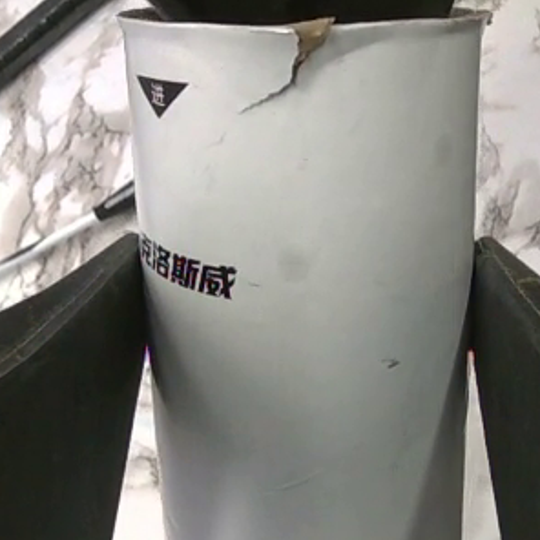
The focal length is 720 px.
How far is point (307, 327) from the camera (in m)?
0.11
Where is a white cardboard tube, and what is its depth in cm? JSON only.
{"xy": [307, 148], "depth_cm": 10.2}
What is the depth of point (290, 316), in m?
0.11
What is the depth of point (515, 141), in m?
0.43
